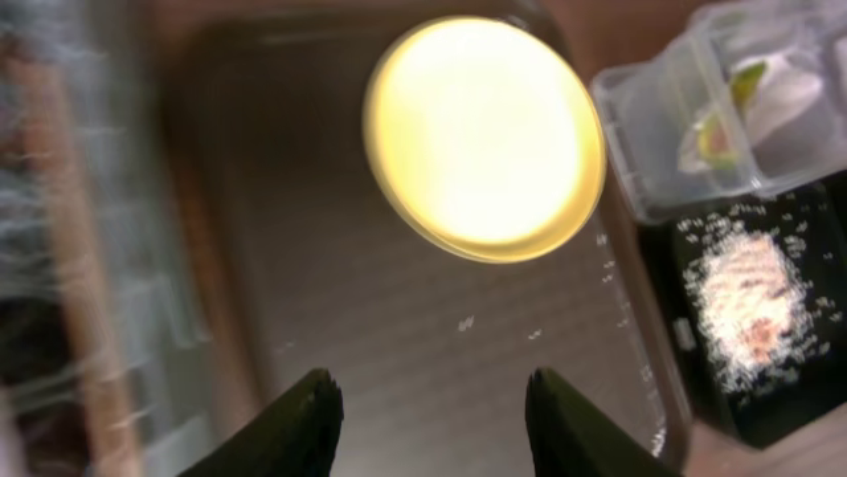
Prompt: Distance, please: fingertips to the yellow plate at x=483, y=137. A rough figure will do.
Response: 0.26m

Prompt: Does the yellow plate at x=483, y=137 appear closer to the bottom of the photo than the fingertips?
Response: no

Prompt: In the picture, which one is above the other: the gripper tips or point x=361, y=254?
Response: point x=361, y=254

